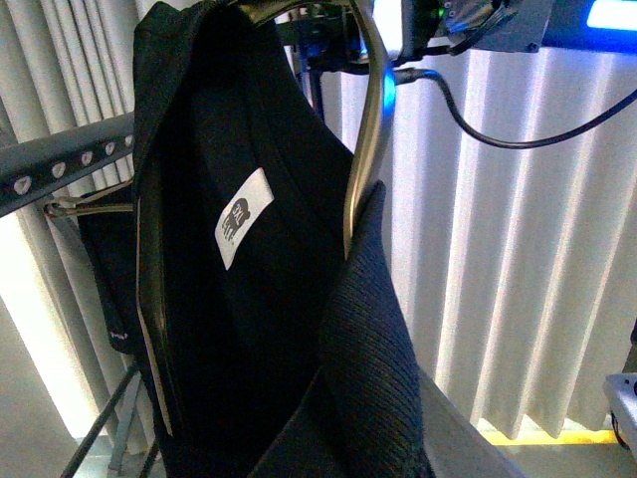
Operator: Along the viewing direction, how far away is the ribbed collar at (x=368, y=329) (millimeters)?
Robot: 65 millimeters.
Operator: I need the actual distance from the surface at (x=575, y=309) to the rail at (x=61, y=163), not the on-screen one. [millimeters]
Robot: 1412 millimeters.
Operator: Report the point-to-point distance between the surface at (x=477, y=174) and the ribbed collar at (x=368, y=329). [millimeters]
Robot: 1100 millimeters.
